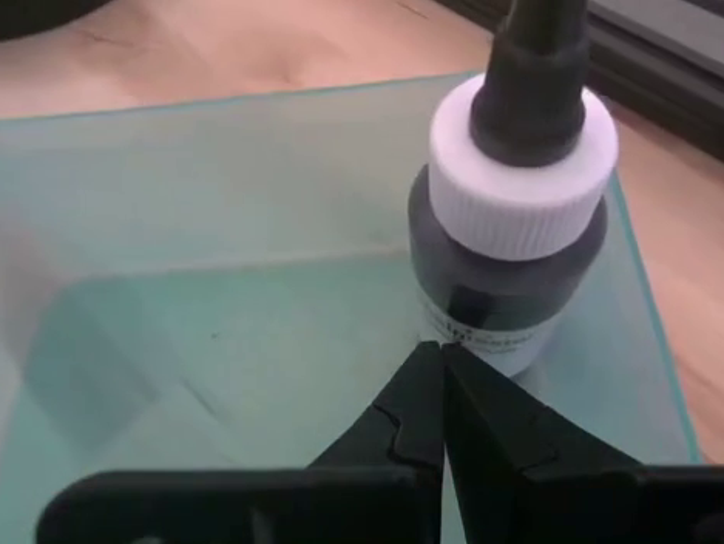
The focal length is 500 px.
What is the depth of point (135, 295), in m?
0.176
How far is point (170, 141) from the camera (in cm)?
13.2
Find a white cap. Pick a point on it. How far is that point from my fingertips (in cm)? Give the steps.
Where the fingertips would meet: pixel (440, 361), depth ≈ 10.9 cm
White cap: pixel (516, 210), depth ≈ 7.3 cm
Ahead = object depth - fingertip depth = 7.3 - 10.9 = -3.6 cm
Right of the fingertips ≈ 0.8 cm
Down from the fingertips ≈ -2.8 cm
Distance = sqrt(ahead^2 + right^2 + down^2) = sqrt((-3.6)^2 + 0.8^2 + (-2.8)^2) = 4.6 cm
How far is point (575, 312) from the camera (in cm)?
16.0
